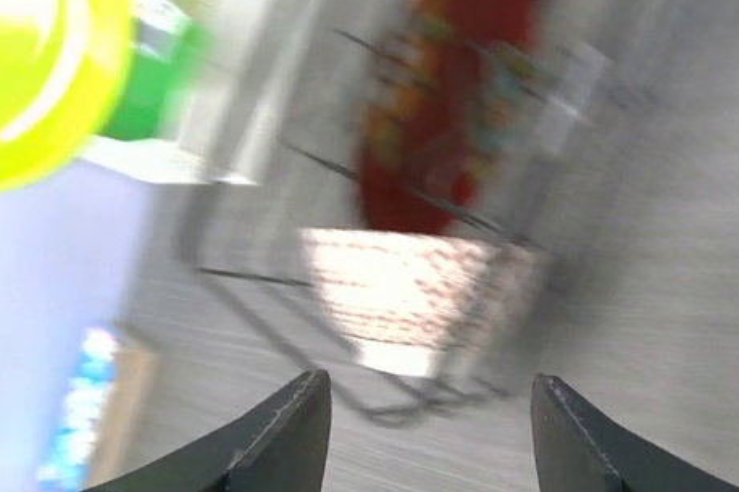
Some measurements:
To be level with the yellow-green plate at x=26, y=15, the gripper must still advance 0.141 m.
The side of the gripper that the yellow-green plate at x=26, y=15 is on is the left.
